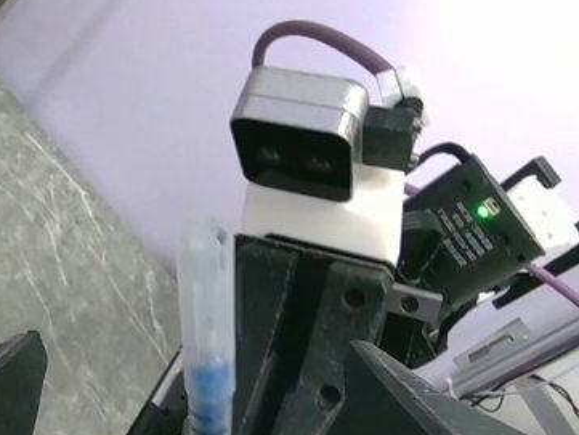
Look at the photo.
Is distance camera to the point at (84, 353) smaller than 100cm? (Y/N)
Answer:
Y
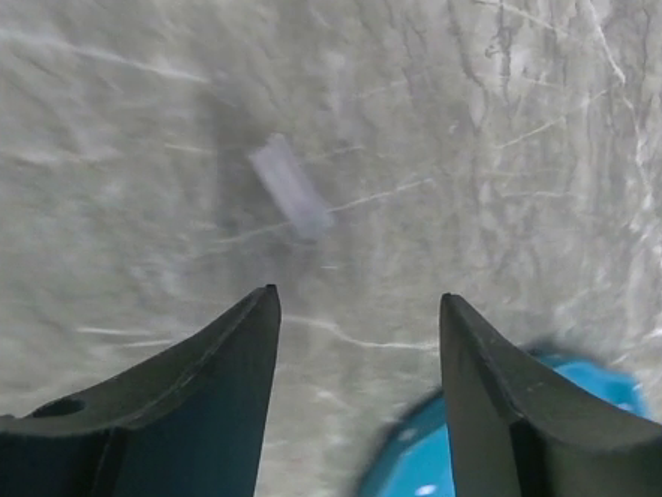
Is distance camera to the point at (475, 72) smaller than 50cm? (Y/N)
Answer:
Y
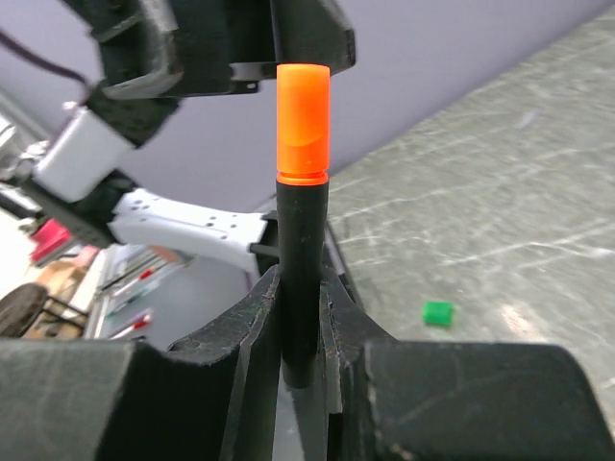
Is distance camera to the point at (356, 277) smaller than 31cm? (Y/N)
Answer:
N
